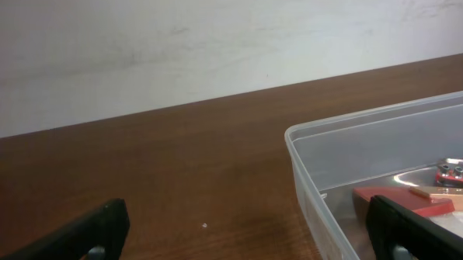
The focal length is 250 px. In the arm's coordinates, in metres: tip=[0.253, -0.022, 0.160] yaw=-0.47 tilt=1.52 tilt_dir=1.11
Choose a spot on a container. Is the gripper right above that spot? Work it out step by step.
Container: pixel (367, 147)
Going straight down, the gripper lands: below the picture
Error right in the picture ≈ 0.129 m
Error up in the picture ≈ 0.186 m
Picture right, in the arm's axes = (cos(yaw), sin(yaw)) = (cos(-0.47), sin(-0.47)) = (0.892, -0.453)
Picture up, in the arm's axes = (-sin(yaw), cos(yaw)) = (0.453, 0.892)
Move = error right * picture right + error up * picture up = 0.129 * (0.892, -0.453) + 0.186 * (0.453, 0.892) = (0.199, 0.107) m
Target = tip + move = (0.253, -0.022) + (0.199, 0.107) = (0.452, 0.085) m
Length of the move = sqrt(0.199^2 + 0.107^2) = 0.226 m
Lined up (within 0.02 m)? 0.226 >= 0.02, so no
